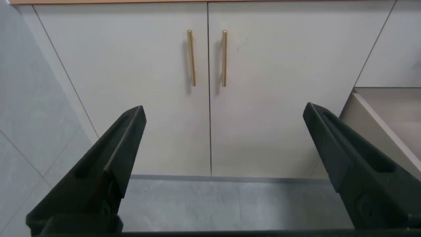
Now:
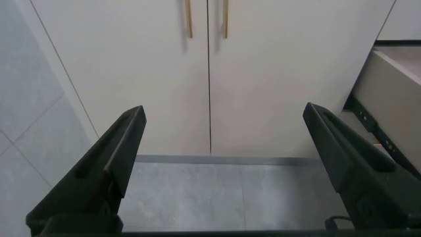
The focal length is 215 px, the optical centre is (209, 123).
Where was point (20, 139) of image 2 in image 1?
[46, 171]
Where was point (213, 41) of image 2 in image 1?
[213, 86]
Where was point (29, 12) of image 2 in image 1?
[54, 63]
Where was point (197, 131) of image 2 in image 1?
[199, 156]
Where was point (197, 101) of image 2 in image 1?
[199, 132]
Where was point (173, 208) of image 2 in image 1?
[177, 224]
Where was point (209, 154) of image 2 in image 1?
[210, 174]
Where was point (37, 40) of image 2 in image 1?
[60, 83]
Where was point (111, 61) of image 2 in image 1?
[124, 100]
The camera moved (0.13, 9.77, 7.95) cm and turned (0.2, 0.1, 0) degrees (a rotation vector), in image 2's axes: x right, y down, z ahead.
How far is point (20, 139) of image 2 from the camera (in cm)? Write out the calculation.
In image 1: (46, 171)
Lens distortion: too large to triangulate
Depth by eye ≈ 50.3 cm
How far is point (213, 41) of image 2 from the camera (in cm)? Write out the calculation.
In image 1: (213, 86)
Lens distortion: small
Corrected for the turn = (213, 86) rotated by (-0.2, -0.1, 0) degrees = (213, 87)
Parallax in y = 87 − 41 = 46 px
Pixels from centre = 87 − 123 = -36 px
Depth = (focal length × move down − pixels from centre × move ahead) / parallax = (215 × 9.77 − (-36) × 7.95) / 46 = (2100.55 − (-286.2)) / 46 = 2386.75 / 46 = 51.9 cm
